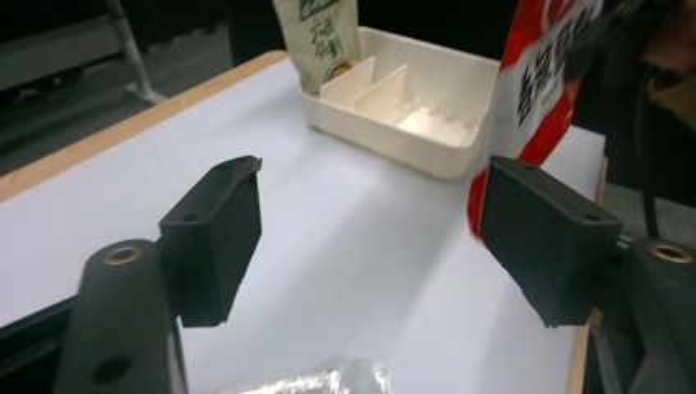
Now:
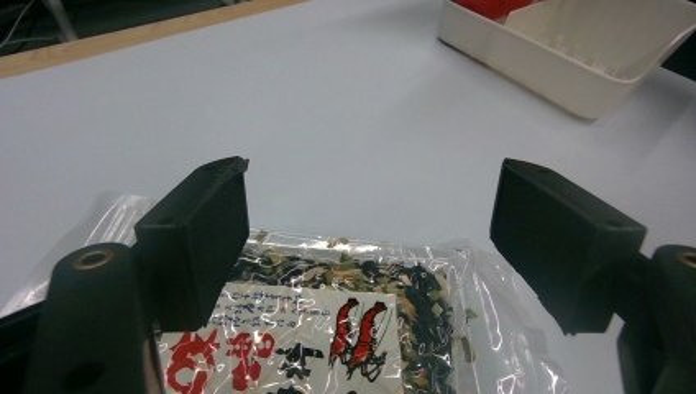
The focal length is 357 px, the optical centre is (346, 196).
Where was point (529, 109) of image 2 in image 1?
[398, 180]
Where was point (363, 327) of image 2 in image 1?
out of view
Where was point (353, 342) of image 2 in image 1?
out of view
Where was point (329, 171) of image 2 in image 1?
hidden
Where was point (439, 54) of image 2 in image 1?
[311, 141]
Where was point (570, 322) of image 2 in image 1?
on the gripper
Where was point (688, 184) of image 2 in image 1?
hidden
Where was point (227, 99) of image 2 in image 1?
[92, 250]
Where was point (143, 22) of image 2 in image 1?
[42, 126]
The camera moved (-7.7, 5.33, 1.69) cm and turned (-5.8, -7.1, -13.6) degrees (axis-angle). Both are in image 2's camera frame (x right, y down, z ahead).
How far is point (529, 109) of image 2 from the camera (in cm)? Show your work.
Match in image 1: (398, 180)
Lens distortion: small
Corrected for the turn = (398, 180) rotated by (5.8, 7.1, 13.6) degrees = (451, 161)
Shift in x = 451 − 529 = -78 px
Pixels from centre = 451 − 346 = 105 px
Depth = (focal length × move right − pixels from centre × move ahead) / shift = (357 × (-7.7) − 105 × 1.69) / (-78) = (-2748.9 − 177.45) / (-78) = -2926.35 / (-78) = 37.5 cm
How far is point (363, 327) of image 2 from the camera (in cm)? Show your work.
Match in image 1: out of view, so can't triangulate
Depth ≈ 18.7 cm
